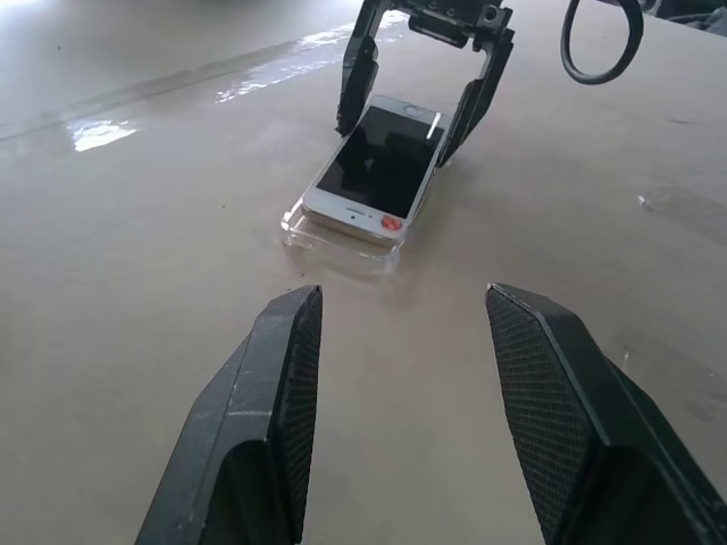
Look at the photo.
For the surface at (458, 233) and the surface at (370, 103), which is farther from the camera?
the surface at (370, 103)
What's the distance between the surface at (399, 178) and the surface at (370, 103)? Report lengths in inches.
2.9 inches
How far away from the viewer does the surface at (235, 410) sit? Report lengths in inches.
2.4 inches
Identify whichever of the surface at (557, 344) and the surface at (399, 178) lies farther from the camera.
the surface at (399, 178)
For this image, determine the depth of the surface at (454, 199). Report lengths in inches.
9.7 inches
